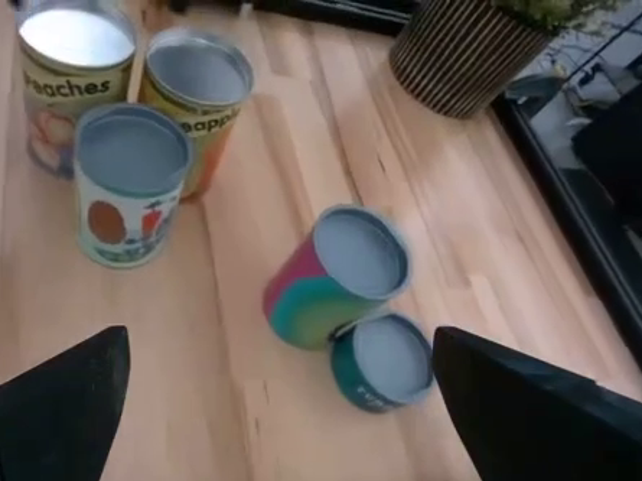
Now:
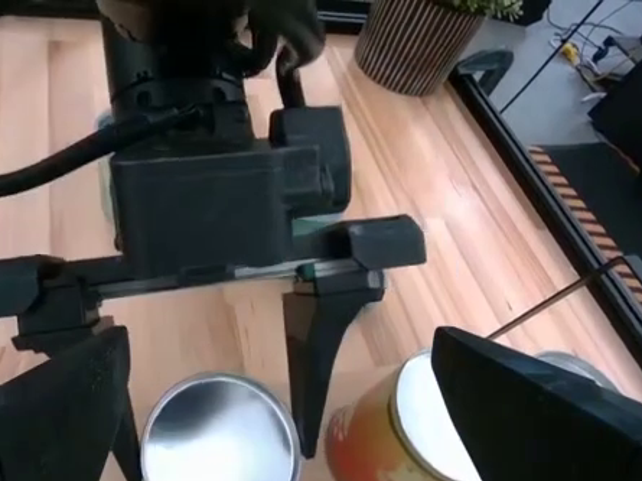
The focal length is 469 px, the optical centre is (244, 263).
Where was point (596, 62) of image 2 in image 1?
[581, 87]
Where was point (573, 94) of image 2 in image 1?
[558, 117]
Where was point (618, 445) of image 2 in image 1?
on the gripper
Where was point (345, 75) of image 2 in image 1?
[378, 82]
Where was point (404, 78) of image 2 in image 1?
[447, 96]
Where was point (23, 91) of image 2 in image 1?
out of view
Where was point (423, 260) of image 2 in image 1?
moved
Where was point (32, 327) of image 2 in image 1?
moved
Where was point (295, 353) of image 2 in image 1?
moved
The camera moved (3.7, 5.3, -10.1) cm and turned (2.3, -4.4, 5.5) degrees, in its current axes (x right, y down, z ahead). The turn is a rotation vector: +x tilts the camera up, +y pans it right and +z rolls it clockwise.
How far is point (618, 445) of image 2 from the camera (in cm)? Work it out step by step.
Match in image 1: it moves with the camera, so can't triangulate
Depth: about 6.1 cm
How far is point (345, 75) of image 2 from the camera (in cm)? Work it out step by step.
Match in image 1: (378, 82)
Lens distortion: small
Without the rotation = (378, 82) rotated by (-2.3, 4.4, -5.5) degrees = (398, 86)
Disparity in x = 398 - 345 = 53 px
Pixels from centre = 398 - 244 = 154 px
Depth = (focal length * move right - pixels from centre * move ahead) / disparity = (469 * 3.7 - 154 * (-10.1)) / 53 = (1735.3 - (-1555.4)) / 53 = 3290.7 / 53 = 62.1 cm
